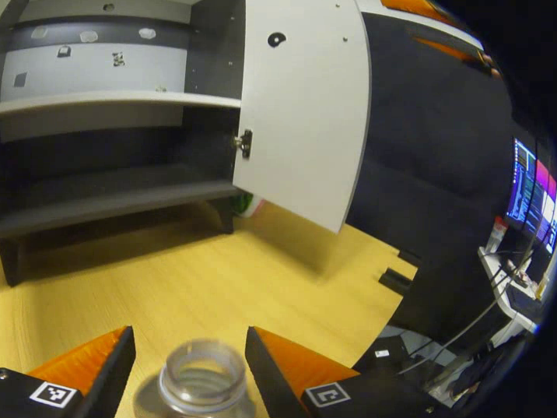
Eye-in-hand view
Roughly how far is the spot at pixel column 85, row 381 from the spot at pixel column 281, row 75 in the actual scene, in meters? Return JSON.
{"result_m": 0.473}
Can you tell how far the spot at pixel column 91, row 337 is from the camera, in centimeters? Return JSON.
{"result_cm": 20.3}
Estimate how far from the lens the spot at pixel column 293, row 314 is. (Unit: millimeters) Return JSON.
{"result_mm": 354}
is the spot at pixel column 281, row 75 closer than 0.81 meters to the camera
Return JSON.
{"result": true}
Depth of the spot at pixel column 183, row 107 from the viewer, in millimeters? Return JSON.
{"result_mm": 574}
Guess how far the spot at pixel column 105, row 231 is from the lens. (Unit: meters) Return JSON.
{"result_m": 0.428}
